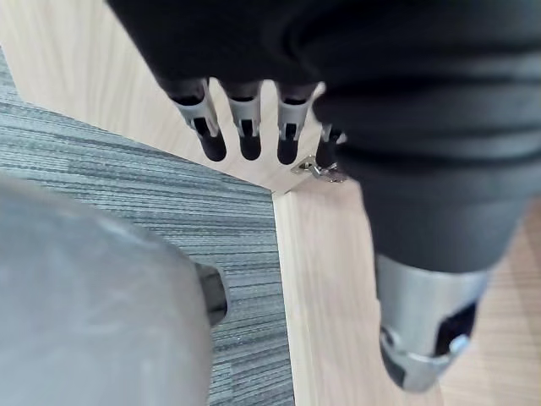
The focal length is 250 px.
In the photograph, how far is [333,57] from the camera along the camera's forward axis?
0.04m

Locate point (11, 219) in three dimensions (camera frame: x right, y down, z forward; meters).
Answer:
(-0.100, 0.004, 0.095)

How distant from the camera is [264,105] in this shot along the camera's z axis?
0.29m

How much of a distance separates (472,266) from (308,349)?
1.499ft

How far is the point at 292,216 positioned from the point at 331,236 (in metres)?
0.09

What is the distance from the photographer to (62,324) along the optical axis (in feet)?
0.28

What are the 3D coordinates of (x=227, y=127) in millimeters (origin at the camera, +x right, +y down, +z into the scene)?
(-65, -109, 337)

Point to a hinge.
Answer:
(322, 170)

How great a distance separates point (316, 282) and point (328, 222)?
129 millimetres

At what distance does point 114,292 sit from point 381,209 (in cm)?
10.4

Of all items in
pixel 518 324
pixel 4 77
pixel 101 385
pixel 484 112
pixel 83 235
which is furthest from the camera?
pixel 518 324

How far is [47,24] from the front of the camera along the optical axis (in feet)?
0.74

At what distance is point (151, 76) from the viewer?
0.27 meters

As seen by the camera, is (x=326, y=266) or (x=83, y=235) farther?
(x=326, y=266)

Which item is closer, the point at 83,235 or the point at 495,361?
the point at 83,235

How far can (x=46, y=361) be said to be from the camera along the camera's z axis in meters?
0.08

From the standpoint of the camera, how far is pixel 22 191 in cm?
11.2

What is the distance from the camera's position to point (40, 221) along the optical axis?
0.10 metres
